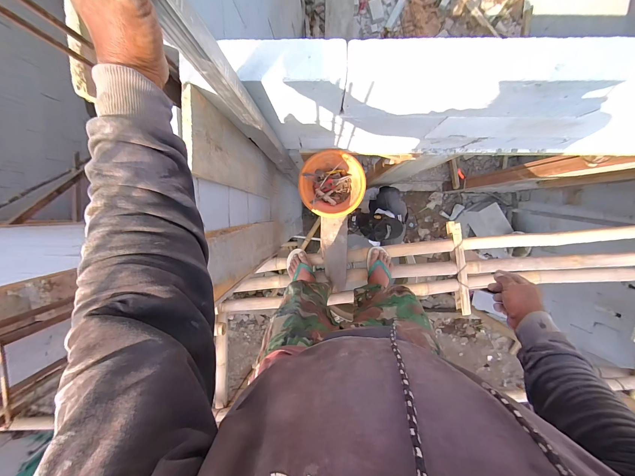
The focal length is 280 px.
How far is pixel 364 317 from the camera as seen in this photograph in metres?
0.696

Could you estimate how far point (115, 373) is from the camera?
0.652 ft

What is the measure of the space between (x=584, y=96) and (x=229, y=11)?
0.950 m

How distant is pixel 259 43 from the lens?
0.525 m

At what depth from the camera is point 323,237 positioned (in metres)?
1.299

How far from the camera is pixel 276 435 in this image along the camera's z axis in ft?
0.653

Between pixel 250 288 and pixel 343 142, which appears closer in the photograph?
pixel 343 142

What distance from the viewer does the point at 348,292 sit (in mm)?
1355

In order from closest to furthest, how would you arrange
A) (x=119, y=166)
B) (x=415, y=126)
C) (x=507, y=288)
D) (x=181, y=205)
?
1. (x=119, y=166)
2. (x=181, y=205)
3. (x=507, y=288)
4. (x=415, y=126)

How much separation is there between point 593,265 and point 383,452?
1.670 meters

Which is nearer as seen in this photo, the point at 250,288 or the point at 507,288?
the point at 507,288

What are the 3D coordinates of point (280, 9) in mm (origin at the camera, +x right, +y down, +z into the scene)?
(-262, -1604, 1936)

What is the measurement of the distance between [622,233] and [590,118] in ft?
2.828

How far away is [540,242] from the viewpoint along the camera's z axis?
1.328 meters

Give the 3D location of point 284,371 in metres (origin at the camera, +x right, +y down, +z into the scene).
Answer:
(-0.037, 0.149, 0.308)

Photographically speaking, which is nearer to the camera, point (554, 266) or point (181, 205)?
point (181, 205)

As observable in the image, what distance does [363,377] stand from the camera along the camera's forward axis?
287mm

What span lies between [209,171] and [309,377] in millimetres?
524

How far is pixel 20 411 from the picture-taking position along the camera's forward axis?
28.7cm

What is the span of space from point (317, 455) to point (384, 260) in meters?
1.172

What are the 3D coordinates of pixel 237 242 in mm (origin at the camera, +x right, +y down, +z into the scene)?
(-248, 15, 856)

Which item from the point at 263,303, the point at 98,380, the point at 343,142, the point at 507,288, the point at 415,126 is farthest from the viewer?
the point at 263,303

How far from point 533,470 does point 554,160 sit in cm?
201.9
